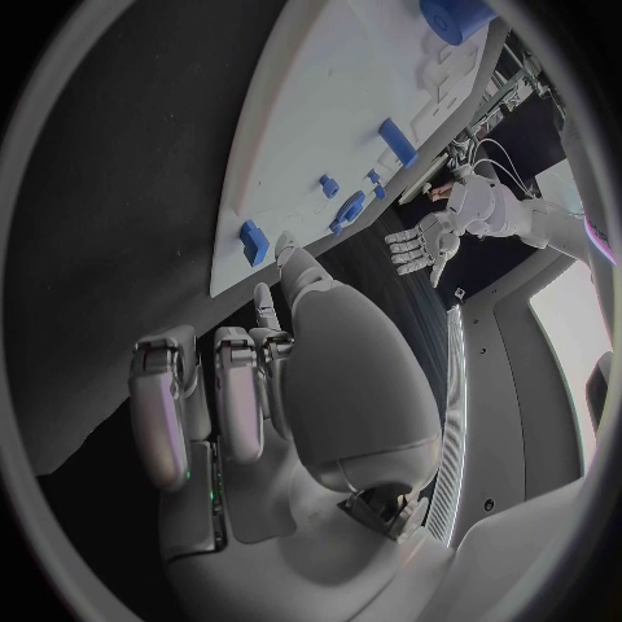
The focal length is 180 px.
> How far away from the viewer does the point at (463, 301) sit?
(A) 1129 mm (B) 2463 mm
(B) 2463 mm
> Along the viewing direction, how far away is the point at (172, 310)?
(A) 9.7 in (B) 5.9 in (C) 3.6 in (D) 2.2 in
(B) 5.9 in
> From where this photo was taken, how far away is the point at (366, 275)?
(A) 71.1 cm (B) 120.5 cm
(B) 120.5 cm
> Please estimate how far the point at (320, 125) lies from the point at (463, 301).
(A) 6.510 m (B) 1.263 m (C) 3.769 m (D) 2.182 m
(C) 3.769 m
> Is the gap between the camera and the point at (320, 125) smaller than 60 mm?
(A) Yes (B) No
(B) No
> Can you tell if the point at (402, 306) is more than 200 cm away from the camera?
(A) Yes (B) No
(B) No
